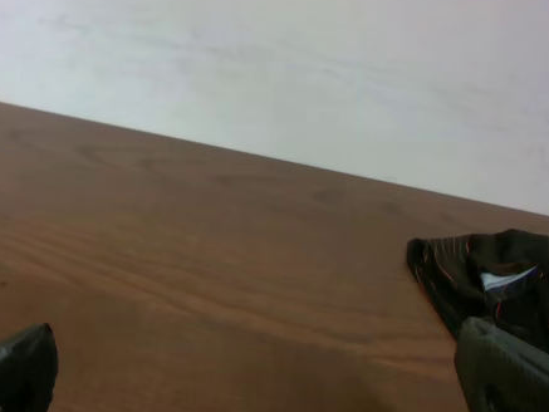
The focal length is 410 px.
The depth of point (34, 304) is 12.0 in.
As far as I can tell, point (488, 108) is 21.7 in from the camera.
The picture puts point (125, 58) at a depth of 22.4 in.
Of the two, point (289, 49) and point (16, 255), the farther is point (289, 49).
